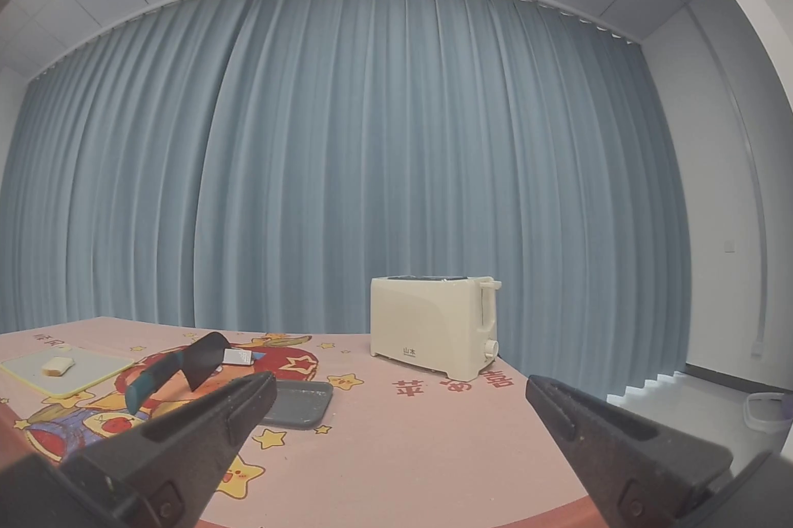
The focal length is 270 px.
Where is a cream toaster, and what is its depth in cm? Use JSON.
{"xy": [435, 339], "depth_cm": 41.7}
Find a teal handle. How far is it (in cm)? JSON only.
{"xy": [174, 365], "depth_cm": 26.9}
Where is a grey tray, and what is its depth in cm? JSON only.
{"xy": [300, 403], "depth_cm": 30.3}
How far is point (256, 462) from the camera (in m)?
0.189
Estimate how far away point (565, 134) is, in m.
1.377
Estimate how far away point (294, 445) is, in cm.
22.4
